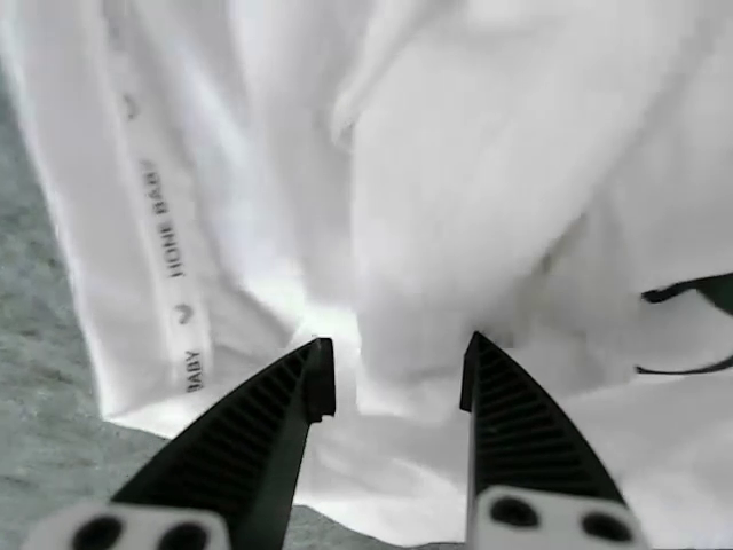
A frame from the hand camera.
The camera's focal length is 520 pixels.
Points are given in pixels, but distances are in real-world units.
range the point at [265, 107] to the point at [108, 224] = 0.045 m
range offset the point at [108, 224] behind the point at [537, 450] = 0.031 m
the point at [265, 107] z-depth = 0.117 m
the point at [228, 465] distance from lens = 0.089 m
viewer distance to the point at [554, 461] = 0.086 m
distance camera to the point at [228, 203] = 0.132 m
